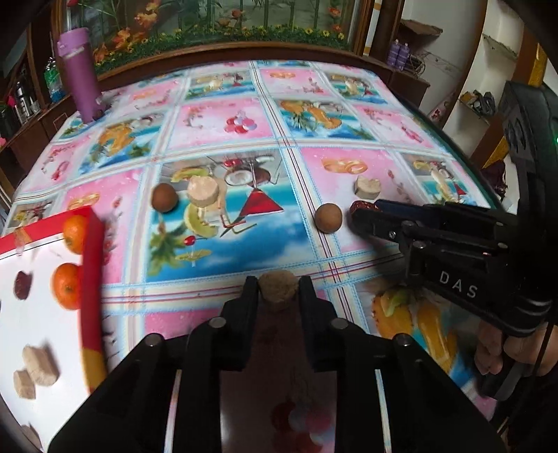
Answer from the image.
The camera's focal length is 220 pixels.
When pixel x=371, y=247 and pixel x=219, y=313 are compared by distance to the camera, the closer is pixel x=219, y=313.
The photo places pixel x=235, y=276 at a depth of 13.5 centimetres.
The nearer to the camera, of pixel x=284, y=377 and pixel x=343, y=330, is pixel x=343, y=330.
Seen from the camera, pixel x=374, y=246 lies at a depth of 15.7 centimetres.
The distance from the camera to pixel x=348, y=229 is 16.4 centimetres.
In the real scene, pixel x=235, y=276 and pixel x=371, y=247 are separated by 10.5 centimetres, point to point.
